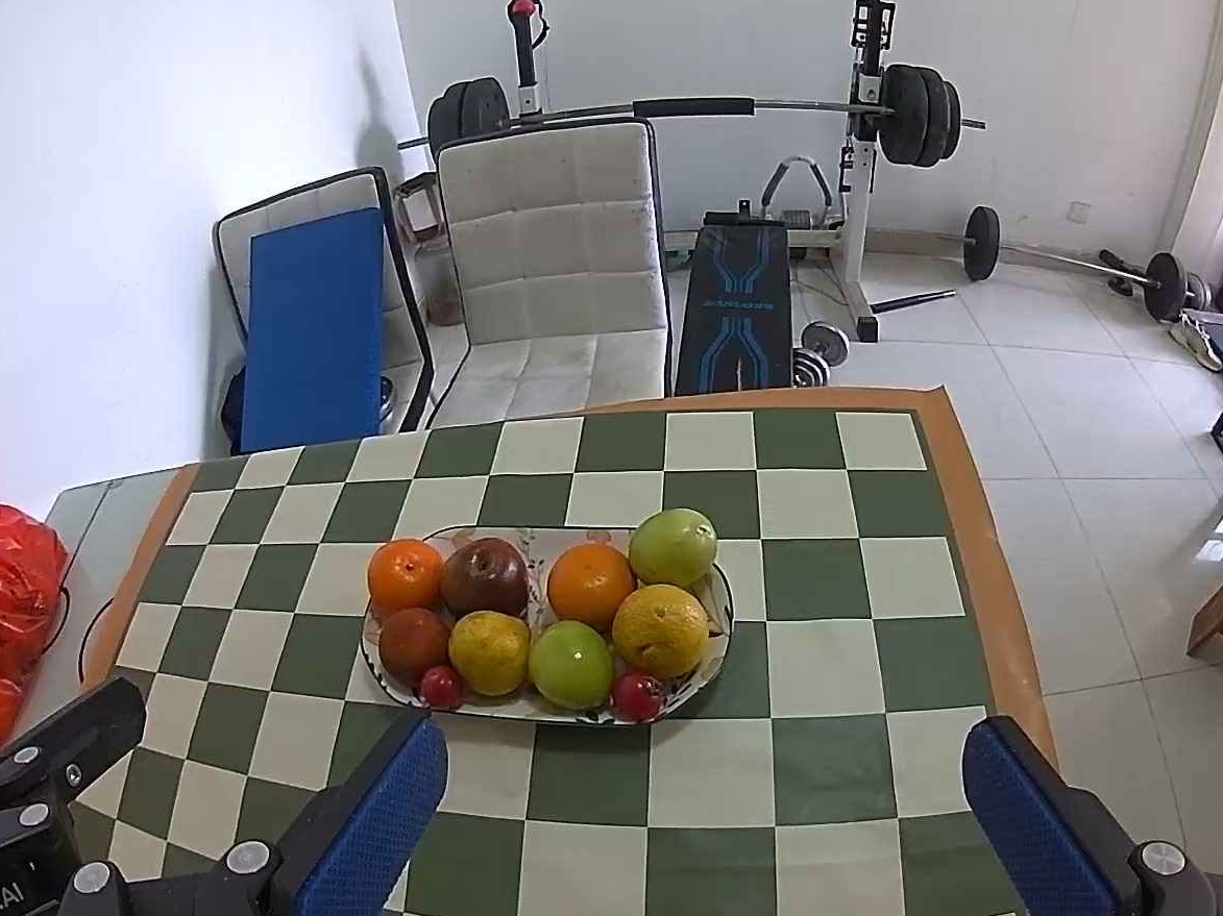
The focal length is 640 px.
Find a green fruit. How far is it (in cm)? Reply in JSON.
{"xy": [675, 547], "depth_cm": 42.3}
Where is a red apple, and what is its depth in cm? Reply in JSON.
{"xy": [640, 697], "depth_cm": 38.6}
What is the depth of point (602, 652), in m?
0.400
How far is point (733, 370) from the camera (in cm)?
156.5
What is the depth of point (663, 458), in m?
0.567
